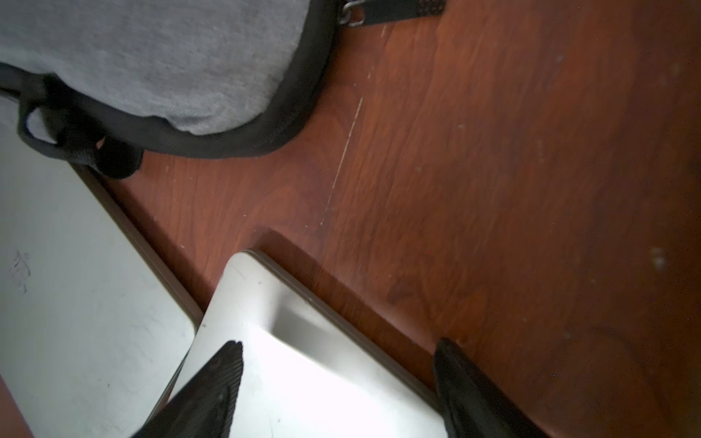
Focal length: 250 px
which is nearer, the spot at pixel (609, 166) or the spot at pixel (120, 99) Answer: the spot at pixel (609, 166)
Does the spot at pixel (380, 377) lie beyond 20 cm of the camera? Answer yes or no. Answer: no
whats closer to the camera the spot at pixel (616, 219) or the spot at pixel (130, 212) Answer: the spot at pixel (616, 219)
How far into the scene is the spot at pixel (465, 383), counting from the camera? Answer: 7.4 cm
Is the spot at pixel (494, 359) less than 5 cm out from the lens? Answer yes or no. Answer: no
